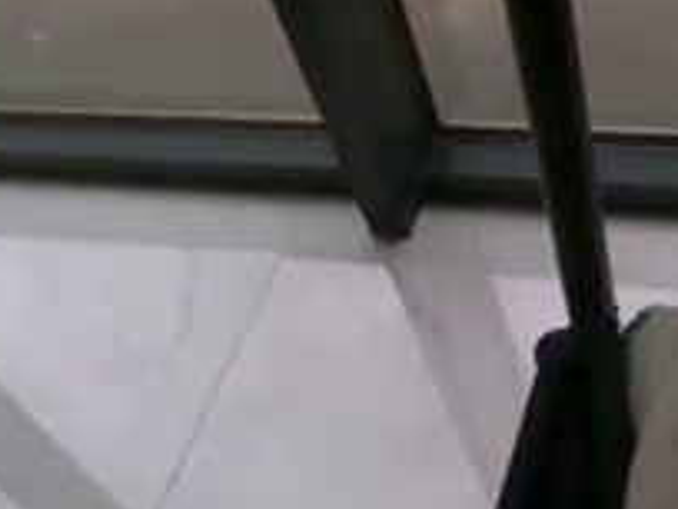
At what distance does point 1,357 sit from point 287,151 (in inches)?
19.30

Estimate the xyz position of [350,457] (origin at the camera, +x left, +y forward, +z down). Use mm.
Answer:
(-13, 1310, 246)

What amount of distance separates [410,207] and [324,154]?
0.518ft

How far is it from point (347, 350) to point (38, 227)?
590mm

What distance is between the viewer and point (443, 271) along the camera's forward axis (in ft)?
4.754

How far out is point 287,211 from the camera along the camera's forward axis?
62.96 inches

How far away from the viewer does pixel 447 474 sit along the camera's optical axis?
49.39 inches

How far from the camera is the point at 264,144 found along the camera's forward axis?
161.5cm

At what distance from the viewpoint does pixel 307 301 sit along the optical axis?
148.6 centimetres

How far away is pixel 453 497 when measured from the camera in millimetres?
1232

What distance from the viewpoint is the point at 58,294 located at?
5.401 ft

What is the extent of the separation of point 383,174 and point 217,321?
306 mm

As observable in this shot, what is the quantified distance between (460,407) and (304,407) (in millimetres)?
202

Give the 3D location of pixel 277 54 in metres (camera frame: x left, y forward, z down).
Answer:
(0.079, 1.546, -0.267)

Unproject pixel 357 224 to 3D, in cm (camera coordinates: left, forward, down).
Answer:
(-2.7, 154.4, -3.9)

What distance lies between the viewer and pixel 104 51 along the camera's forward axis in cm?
166.9

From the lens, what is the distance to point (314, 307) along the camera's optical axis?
58.04 inches

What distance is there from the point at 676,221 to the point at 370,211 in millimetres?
404
